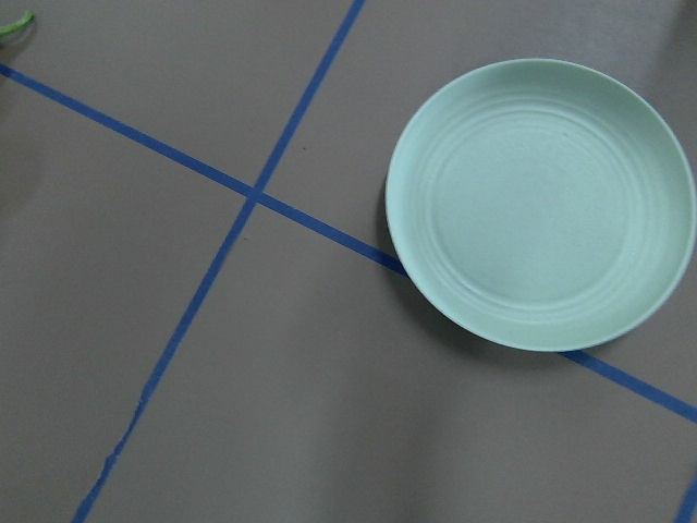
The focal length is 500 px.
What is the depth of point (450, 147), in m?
0.413
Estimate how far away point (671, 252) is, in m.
0.375
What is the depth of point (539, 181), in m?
0.410
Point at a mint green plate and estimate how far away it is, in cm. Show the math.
Pixel: (540, 187)
Edge pixels: (540, 59), (540, 350)
Size in pixels = 350 - 59 = 291 px
Physical size ≈ 23.2 cm
Depth = focal length * physical size / size in pixels = 500 * 23.2 / 291 = 39.9 cm
